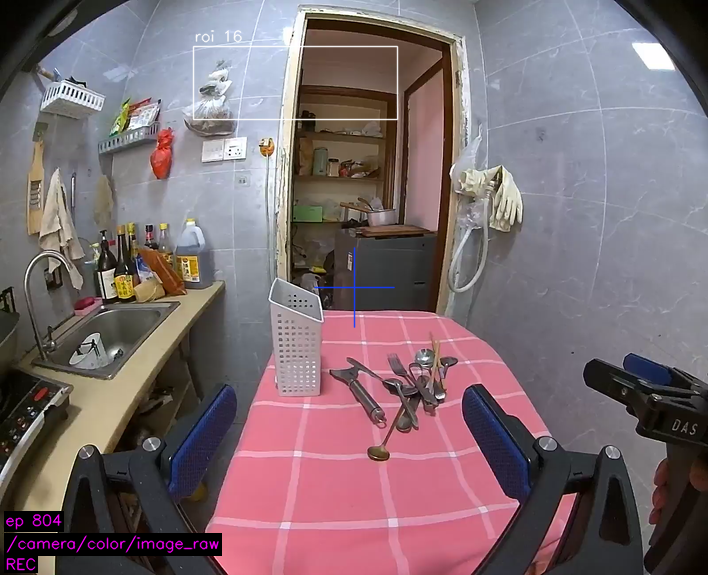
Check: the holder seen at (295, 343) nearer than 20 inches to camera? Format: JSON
{"value": true}
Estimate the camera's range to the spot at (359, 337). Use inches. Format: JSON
{"value_in": 24.6}
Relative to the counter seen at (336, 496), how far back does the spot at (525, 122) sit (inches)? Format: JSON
{"value_in": 16.9}
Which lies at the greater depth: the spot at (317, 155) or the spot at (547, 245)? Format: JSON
{"value": "spot at (317, 155)"}
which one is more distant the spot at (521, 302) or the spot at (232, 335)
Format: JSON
{"value": "spot at (232, 335)"}
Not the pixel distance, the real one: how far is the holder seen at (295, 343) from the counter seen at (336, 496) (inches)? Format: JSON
{"value_in": 8.7}
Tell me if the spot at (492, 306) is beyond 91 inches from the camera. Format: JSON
{"value": false}
